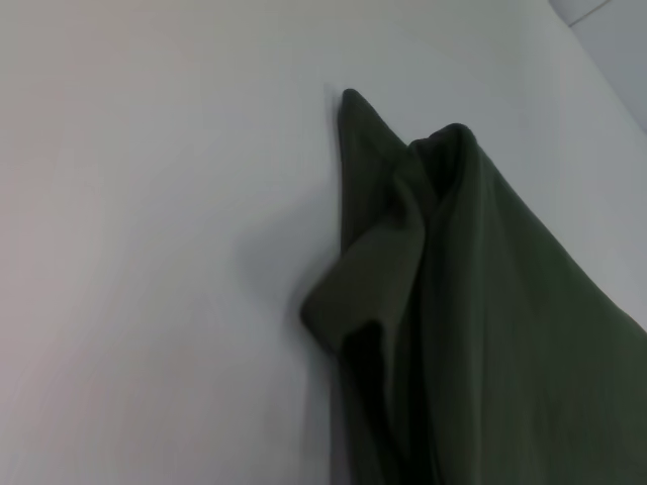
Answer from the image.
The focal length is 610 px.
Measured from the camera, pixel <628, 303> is 0.516 meters away.
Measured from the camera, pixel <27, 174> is 0.160 meters away.
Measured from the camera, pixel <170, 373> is 0.167 meters away.
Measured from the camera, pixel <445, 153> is 0.289 meters away.
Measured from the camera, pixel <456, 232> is 0.269 meters away.
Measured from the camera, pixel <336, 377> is 0.215 meters away.
